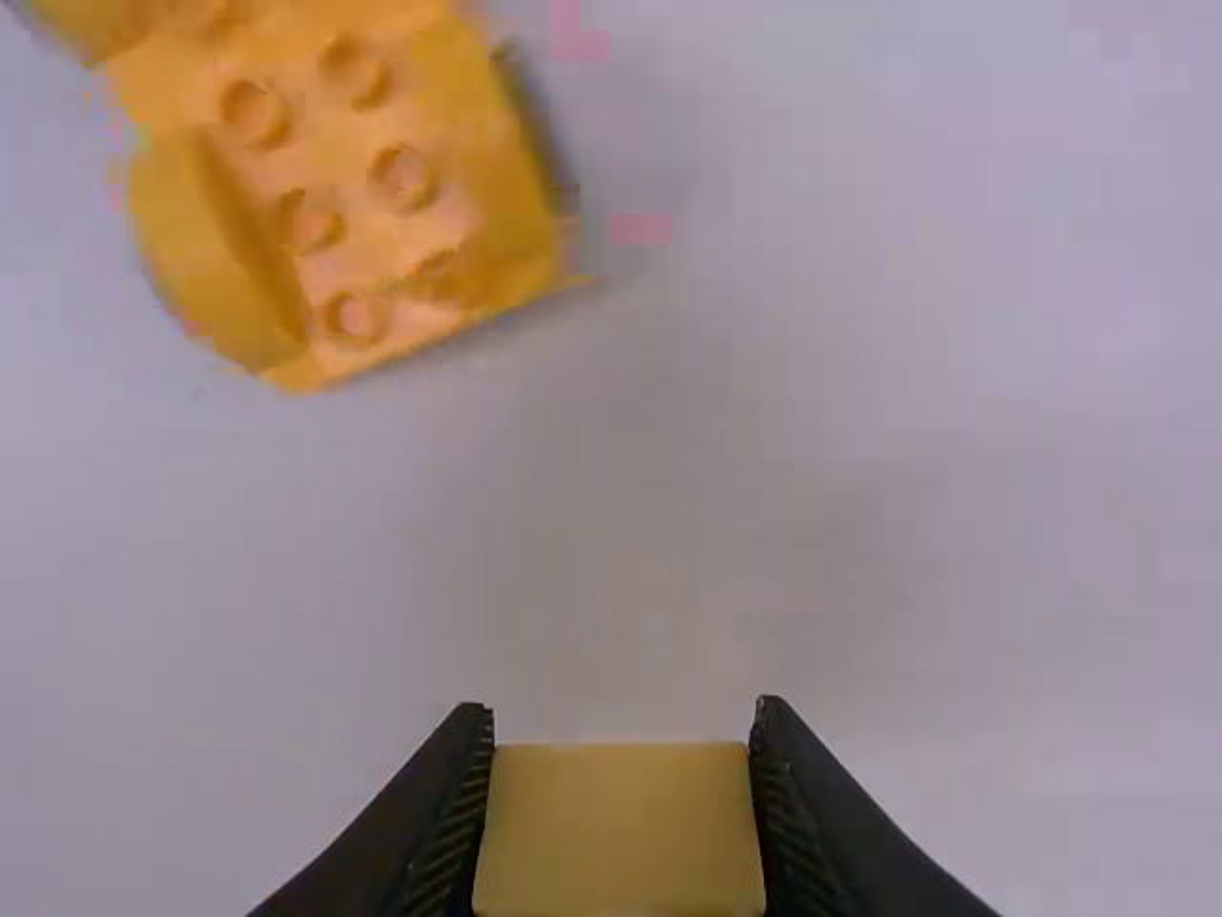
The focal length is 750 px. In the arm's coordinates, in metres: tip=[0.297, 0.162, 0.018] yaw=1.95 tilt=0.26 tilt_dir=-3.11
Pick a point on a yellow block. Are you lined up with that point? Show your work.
Yellow block: pixel (617, 830)
Where the gripper would land: (618, 742)
Offset right in the image ≈ -0.001 m
Offset up in the image ≈ -0.003 m
Image right, in the arm's axes = (cos(yaw), sin(yaw)) = (cos(1.95), sin(1.95)) = (-0.370, 0.929)
Image up, in the arm's axes = (-sin(yaw), cos(yaw)) = (-0.929, -0.370)
Move = offset right × image right + offset up × image up = -0.001 × (-0.370, 0.929) + (-0.003) × (-0.929, -0.370) = (0.003, 0.000) m
Target = tip + move = (0.297, 0.162) + (0.003, 0.000) = (0.300, 0.162) m
Length of the move = √(0.003² + 0.000²) = 0.003 m
Lined up (within 0.02 m)? 0.003 < 0.02, so yes
